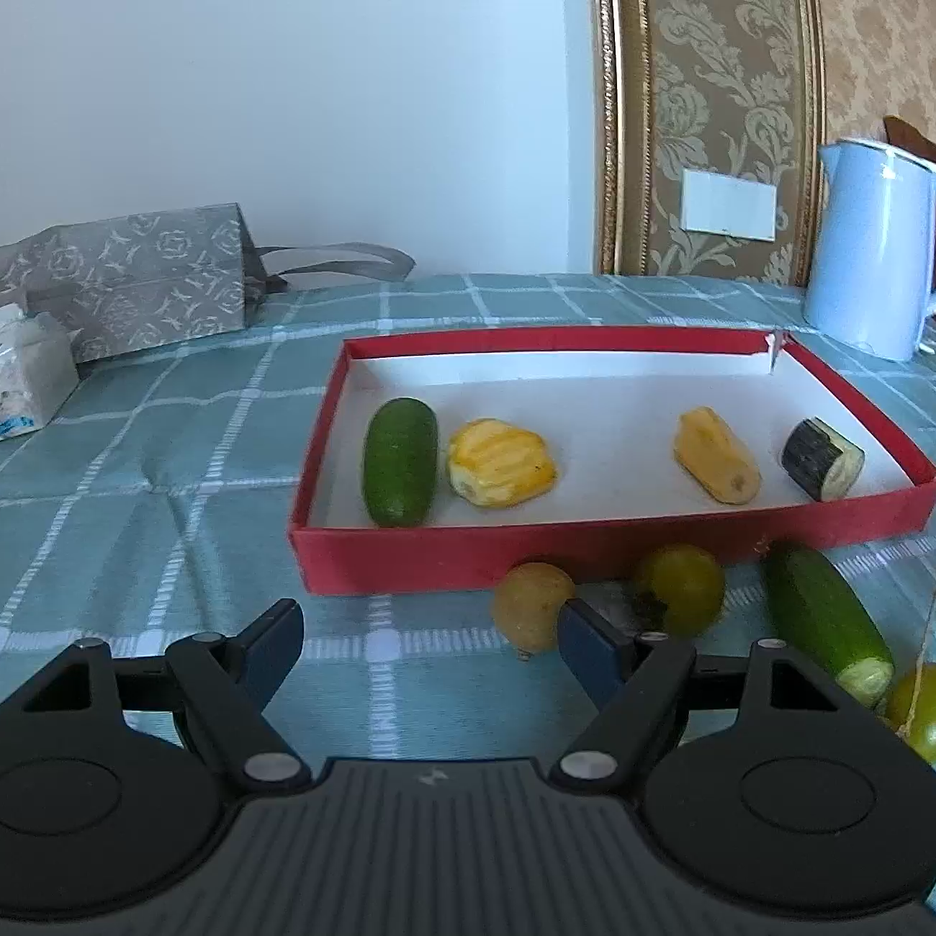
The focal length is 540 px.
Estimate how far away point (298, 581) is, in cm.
20.6
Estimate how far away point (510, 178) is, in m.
0.666
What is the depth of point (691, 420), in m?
0.248
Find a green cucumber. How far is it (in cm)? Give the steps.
Position in the image: (399, 461)
Endpoints: (362, 461), (437, 463)
Size in the image = sqrt((437 - 362)^2 + (463 - 461)^2) = 75 px
True size ≈ 3.2 cm
Depth = focal length * true size / size in the image = 540 * 3.2 / 75 = 23.0 cm
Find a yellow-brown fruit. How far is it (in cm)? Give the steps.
Position in the image: (531, 605)
Endpoints: (512, 646), (546, 563)
Size in the image = sqrt((546 - 512)^2 + (646 - 563)^2) = 90 px
True size ≈ 2.9 cm
Depth = focal length * true size / size in the image = 540 * 2.9 / 90 = 17.4 cm
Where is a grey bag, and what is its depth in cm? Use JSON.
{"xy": [119, 281], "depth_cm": 40.0}
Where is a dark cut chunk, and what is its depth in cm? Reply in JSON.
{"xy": [822, 459], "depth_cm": 21.2}
